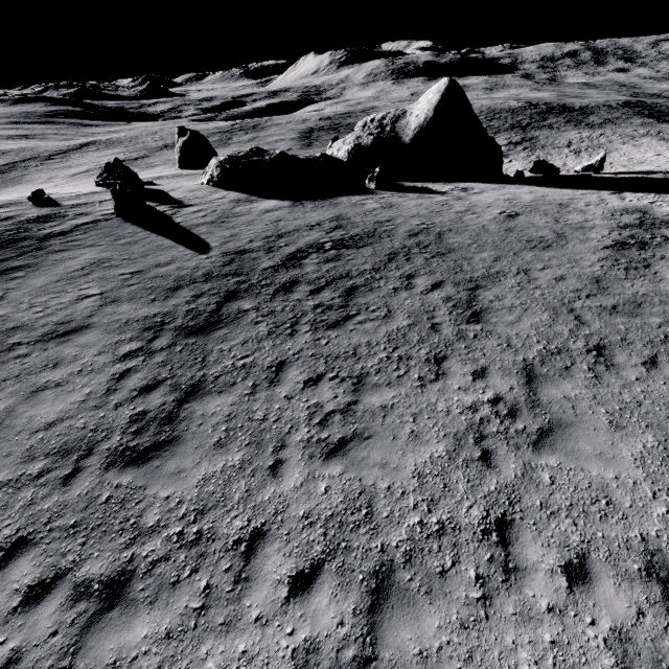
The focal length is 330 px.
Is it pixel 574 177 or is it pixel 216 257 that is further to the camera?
pixel 574 177

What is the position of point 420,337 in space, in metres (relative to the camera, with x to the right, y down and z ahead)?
(2.42, 0.07, 9.38)

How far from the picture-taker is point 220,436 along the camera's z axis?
7230mm

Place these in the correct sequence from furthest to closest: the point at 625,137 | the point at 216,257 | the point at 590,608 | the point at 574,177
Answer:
1. the point at 625,137
2. the point at 574,177
3. the point at 216,257
4. the point at 590,608

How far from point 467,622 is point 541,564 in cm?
148

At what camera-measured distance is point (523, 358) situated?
8547mm

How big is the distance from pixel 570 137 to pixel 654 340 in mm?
59437

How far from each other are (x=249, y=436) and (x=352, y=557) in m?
3.14

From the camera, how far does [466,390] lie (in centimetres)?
784

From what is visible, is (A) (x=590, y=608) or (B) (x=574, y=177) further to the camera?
(B) (x=574, y=177)

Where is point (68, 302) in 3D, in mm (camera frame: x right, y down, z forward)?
(-9121, -1093, 11469)

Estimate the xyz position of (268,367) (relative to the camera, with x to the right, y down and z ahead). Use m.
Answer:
(-1.74, 0.86, 8.77)

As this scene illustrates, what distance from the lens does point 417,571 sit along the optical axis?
202 inches

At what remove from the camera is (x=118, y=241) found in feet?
49.1

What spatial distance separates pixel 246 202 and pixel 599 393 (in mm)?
18419

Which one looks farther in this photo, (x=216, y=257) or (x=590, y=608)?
(x=216, y=257)

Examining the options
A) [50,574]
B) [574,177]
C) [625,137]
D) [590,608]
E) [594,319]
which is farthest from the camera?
[625,137]

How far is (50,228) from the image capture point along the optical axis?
1642cm

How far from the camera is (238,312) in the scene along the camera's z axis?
10.7 m

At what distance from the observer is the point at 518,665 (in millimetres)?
4277

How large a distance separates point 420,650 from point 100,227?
1971 centimetres

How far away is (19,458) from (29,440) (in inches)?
17.0

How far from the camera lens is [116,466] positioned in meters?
6.80
